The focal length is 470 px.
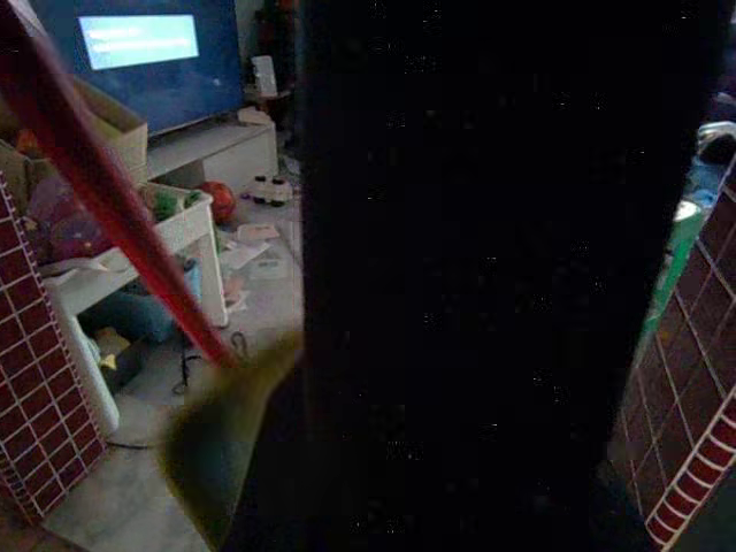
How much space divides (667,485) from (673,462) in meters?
0.02

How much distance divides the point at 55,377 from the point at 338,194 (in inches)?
38.09

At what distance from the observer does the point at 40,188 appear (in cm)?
86.2

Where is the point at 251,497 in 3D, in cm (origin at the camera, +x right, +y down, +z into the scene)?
(-1.6, 3.2, 6.6)

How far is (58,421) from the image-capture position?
0.86 m

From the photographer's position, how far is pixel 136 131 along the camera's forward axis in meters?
1.09

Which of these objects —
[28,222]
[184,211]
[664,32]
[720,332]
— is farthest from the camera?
[184,211]

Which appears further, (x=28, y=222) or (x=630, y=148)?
(x=28, y=222)

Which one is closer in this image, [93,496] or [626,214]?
[626,214]

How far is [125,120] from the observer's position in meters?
1.12

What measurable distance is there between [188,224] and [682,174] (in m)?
1.17

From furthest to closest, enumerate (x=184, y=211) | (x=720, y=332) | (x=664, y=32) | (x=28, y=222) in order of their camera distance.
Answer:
(x=184, y=211)
(x=28, y=222)
(x=720, y=332)
(x=664, y=32)

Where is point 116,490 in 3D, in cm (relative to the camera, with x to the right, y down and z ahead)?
(-49.3, 42.9, 92.5)

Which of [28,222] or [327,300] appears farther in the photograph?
[28,222]

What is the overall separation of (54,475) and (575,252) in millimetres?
1089

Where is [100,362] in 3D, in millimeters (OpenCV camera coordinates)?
(-588, 199, 1035)

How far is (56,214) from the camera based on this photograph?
865 millimetres

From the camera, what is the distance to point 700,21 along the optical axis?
2.44 inches

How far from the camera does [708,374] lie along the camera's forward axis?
355 mm

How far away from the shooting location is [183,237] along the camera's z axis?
3.651 ft

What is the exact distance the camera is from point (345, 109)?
5.7 centimetres

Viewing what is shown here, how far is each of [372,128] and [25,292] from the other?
0.88 meters

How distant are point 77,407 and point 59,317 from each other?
6.99 inches
